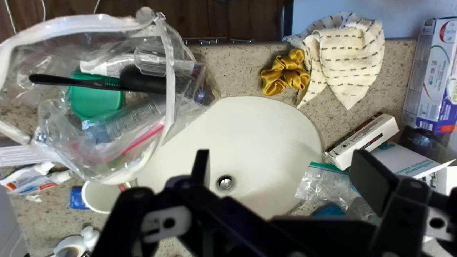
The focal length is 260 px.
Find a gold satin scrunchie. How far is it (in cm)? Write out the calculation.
Pixel: (285, 74)
Opposite edges: (260, 75), (305, 69)
Size in pixels = √((305 − 260)² + (75 − 69)²) = 45 px
Actual size ≈ 8.7 cm
Distance from the camera = focal length × actual size / size in pixels = 260 × 8.7 / 45 = 50.3 cm
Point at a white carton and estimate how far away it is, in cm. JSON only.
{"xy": [364, 139], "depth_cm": 56.9}
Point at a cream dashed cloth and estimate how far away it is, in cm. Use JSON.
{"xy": [348, 64], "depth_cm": 48.6}
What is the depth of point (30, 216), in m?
0.50
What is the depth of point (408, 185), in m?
0.11
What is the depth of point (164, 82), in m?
0.41
